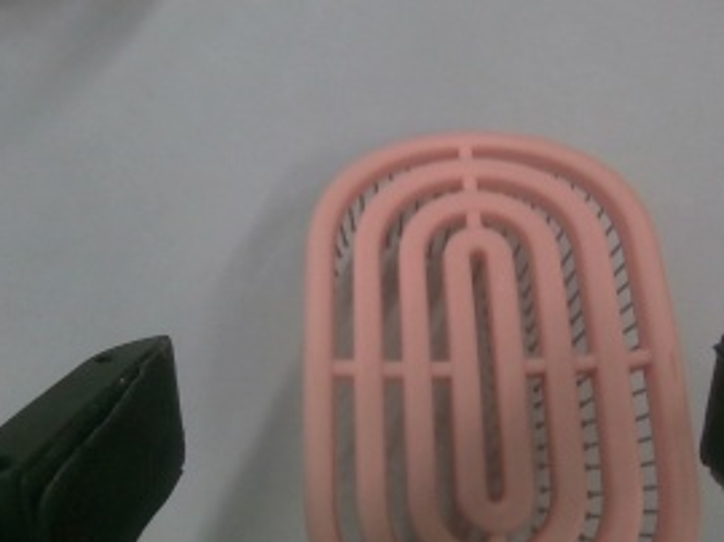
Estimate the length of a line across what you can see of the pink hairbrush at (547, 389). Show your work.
Real size ≈ 7.2 cm
Edges: (307, 389), (685, 389)
Size in the image = 685 − 307 = 378 px
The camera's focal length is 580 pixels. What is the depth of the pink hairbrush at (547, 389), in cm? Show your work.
Distance = focal length × real size / size in the image = 580 × 7.2 / 378 = 11.0 cm
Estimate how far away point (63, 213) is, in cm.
15.5
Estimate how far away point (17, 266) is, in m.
0.150
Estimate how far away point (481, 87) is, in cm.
17.6
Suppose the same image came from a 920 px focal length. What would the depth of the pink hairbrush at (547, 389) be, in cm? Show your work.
Distance = focal length × real size / size in the image = 920 × 7.2 / 378 = 17.5 cm
